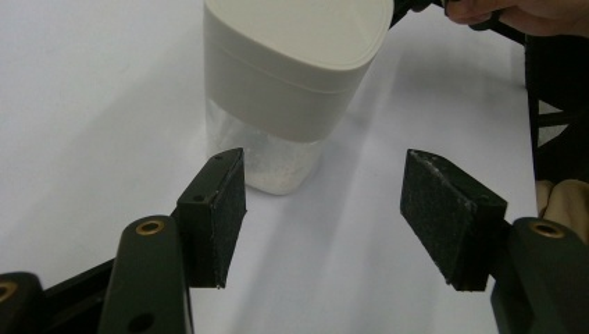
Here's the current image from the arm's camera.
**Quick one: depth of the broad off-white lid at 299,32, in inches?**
It's roughly 4.6 inches from the lens.

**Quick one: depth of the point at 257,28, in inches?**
It's roughly 4.5 inches from the lens.

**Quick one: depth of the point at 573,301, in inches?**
It's roughly 2.0 inches from the lens.

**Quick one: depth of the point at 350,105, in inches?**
It's roughly 10.2 inches from the lens.

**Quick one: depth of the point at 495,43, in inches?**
It's roughly 14.2 inches from the lens.

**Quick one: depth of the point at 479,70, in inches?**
It's roughly 12.9 inches from the lens.

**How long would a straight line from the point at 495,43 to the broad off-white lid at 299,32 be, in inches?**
Straight line: 14.0 inches.

